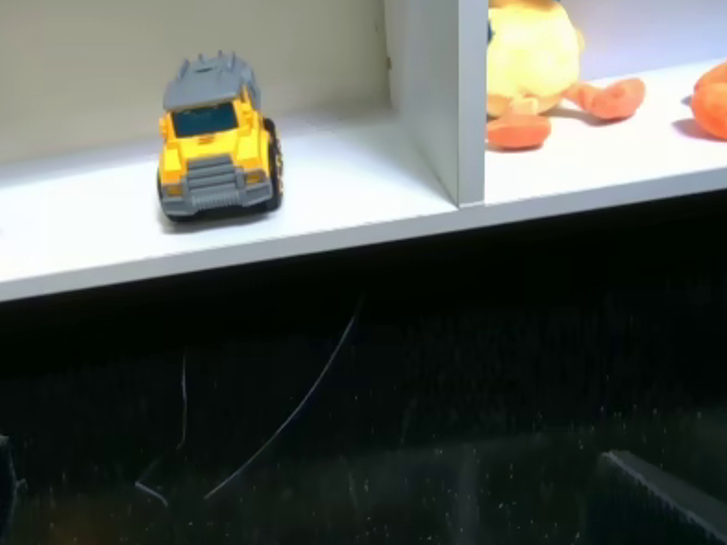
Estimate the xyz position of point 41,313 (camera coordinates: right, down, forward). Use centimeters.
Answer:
(-24.4, 3.0, 42.3)

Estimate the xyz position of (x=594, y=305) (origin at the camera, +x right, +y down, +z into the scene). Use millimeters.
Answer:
(134, 20, 378)

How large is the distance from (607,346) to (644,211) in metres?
0.15

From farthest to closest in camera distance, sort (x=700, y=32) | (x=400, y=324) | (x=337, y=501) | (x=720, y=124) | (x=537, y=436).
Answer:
(x=700, y=32) > (x=400, y=324) > (x=720, y=124) > (x=537, y=436) > (x=337, y=501)

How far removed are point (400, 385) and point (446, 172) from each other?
0.378 feet

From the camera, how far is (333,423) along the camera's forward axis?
31.0cm

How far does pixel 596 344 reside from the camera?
1.146ft

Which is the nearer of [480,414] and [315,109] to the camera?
[480,414]

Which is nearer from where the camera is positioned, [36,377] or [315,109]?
[36,377]

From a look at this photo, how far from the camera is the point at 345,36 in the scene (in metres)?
0.43

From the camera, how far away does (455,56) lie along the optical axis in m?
0.27

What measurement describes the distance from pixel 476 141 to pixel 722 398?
0.17m

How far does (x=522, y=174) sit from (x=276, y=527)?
206 mm

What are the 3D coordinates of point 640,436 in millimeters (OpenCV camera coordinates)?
(125, 76, 294)

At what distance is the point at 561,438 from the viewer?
0.29m

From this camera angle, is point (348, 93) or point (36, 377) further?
point (348, 93)

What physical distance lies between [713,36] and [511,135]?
0.19 m

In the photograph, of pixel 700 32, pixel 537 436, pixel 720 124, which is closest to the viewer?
pixel 537 436

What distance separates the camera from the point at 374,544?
0.25 meters

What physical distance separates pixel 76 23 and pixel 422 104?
0.25 m

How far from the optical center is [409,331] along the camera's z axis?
1.217 ft

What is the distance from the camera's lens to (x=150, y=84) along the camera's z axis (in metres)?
0.42

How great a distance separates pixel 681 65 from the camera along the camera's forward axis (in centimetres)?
43.5
